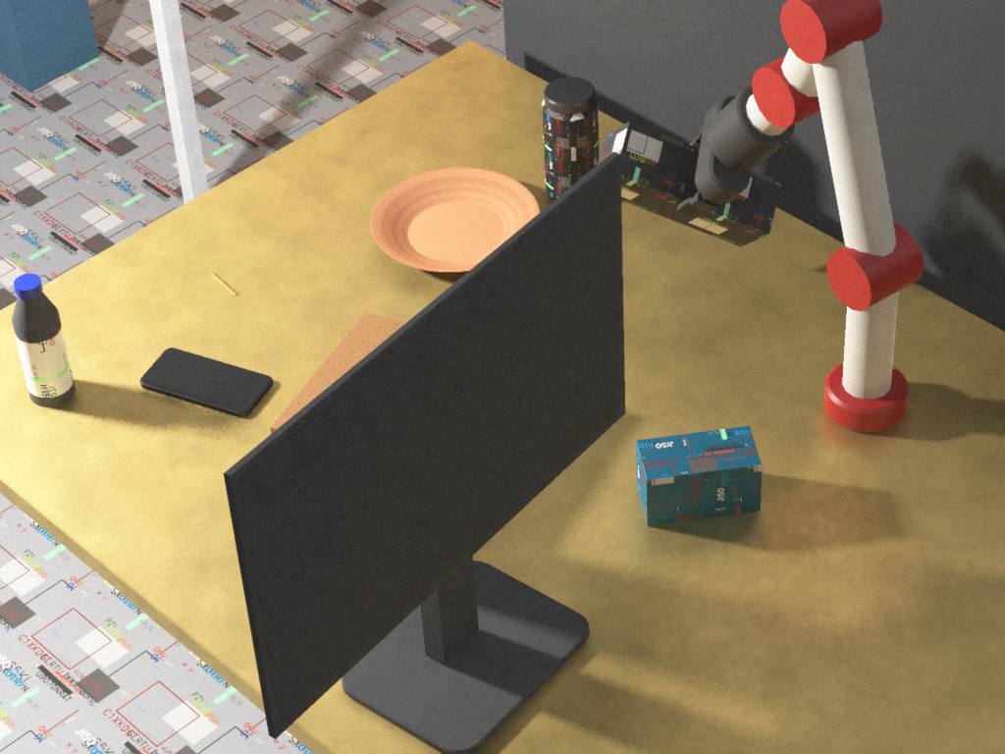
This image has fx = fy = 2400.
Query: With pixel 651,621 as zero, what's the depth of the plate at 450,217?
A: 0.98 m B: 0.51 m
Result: B
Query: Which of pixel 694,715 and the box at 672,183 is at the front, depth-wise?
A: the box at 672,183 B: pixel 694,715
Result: B
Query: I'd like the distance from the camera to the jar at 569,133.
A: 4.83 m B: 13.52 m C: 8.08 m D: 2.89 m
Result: D
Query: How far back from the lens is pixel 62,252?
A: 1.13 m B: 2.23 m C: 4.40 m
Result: C
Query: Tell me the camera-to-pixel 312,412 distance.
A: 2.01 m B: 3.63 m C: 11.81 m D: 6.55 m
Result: A
